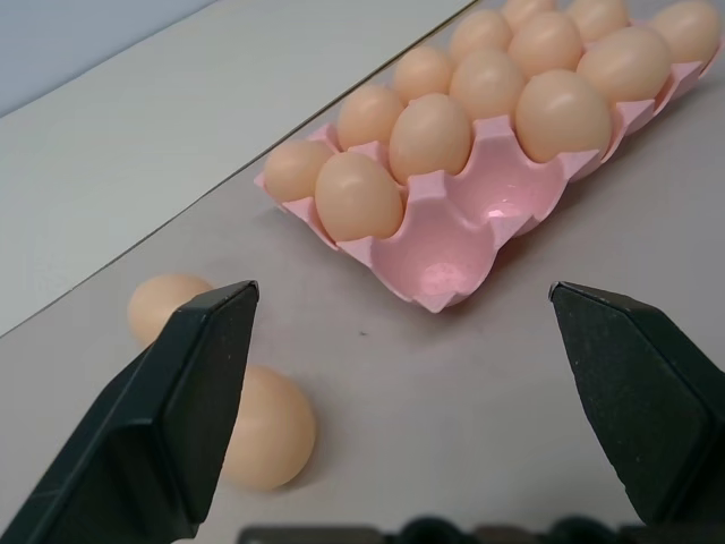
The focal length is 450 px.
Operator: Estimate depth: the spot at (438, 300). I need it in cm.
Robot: 16.1
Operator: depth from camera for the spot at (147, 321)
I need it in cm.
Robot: 18.0
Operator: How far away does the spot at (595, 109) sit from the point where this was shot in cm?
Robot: 18.5
